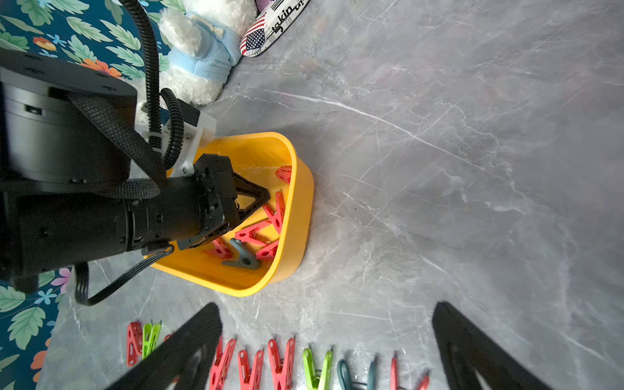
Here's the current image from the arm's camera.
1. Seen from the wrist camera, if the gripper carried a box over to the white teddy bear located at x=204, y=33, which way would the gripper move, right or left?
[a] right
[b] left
b
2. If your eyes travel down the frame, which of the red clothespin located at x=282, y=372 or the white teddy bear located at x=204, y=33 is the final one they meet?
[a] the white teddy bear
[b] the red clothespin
b
